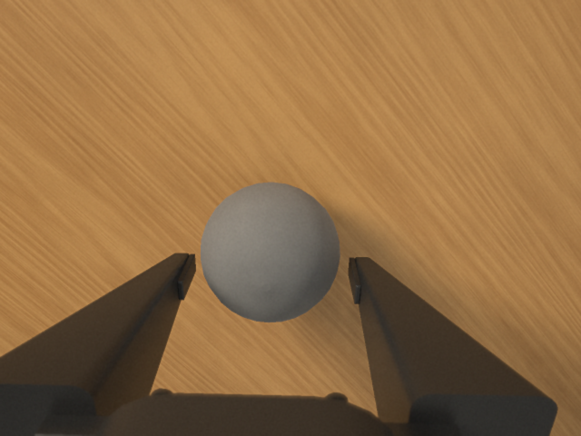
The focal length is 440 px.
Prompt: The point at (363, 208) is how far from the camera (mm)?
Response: 205 mm

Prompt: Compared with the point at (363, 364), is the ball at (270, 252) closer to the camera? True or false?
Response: true

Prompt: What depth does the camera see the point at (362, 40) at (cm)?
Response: 17.8 cm

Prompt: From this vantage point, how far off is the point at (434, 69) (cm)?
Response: 18.2 cm

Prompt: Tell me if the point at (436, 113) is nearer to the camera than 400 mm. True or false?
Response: true

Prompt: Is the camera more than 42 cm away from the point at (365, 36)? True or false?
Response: false

